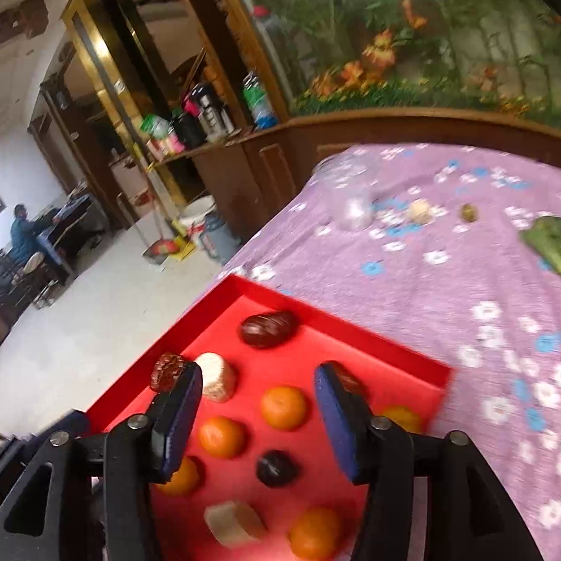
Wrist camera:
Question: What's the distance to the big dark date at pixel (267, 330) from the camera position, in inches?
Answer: It's roughly 9.3 in from the lens.

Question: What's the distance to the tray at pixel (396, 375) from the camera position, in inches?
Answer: It's roughly 7.4 in from the lens.

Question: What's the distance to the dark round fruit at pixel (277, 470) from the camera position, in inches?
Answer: It's roughly 6.0 in from the lens.

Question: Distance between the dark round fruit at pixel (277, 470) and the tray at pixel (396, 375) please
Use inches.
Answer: Best guess: 4.5 in.

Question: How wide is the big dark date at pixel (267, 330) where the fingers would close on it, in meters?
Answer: That'd be about 0.030 m.

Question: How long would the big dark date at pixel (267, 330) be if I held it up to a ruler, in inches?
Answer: Roughly 2.0 in at its longest.

